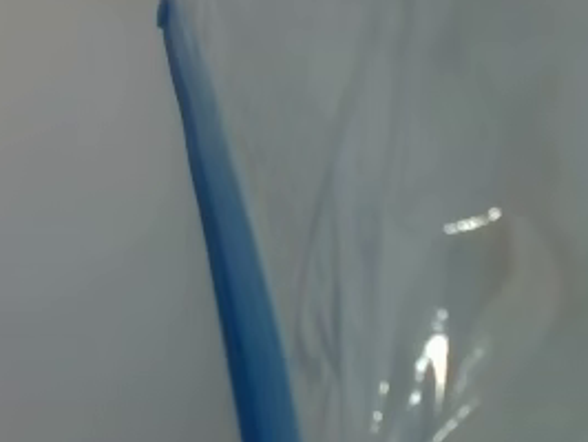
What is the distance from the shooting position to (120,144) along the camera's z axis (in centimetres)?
50.3

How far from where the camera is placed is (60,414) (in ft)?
1.74

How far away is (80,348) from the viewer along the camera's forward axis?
52.3 centimetres

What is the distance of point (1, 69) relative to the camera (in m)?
0.48

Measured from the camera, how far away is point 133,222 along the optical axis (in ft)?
1.69
